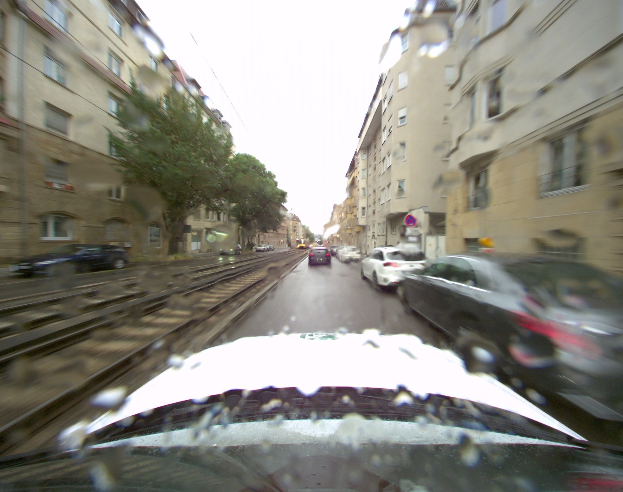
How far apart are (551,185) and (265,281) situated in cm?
1052

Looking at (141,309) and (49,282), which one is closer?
(141,309)

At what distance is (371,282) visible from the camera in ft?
31.2

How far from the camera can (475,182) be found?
414 inches

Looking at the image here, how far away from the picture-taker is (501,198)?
27.4 ft

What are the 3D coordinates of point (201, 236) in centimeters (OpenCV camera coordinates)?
(-1591, -107, 3250)

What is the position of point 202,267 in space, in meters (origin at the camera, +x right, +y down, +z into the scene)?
(-7.48, 1.50, 15.40)

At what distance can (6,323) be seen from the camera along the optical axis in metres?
4.86

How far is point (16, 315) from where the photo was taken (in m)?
5.29

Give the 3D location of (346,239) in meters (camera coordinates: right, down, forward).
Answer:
(7.62, -1.30, 57.96)

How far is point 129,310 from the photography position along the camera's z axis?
18.4 ft

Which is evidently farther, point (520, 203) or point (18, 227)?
point (18, 227)

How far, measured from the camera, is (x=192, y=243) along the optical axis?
30238mm

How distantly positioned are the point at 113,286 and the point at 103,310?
3534 millimetres

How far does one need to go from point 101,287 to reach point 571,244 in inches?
571

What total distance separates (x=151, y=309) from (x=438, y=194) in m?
18.2

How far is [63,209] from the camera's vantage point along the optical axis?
14865mm

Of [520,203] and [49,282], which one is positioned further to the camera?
[49,282]

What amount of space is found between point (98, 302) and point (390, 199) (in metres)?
17.8

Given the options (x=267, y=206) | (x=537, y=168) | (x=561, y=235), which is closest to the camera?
(x=561, y=235)

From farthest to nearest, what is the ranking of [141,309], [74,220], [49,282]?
[74,220] > [49,282] > [141,309]

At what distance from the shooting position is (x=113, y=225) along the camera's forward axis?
741 inches

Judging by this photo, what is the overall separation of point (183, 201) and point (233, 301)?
17.0 m
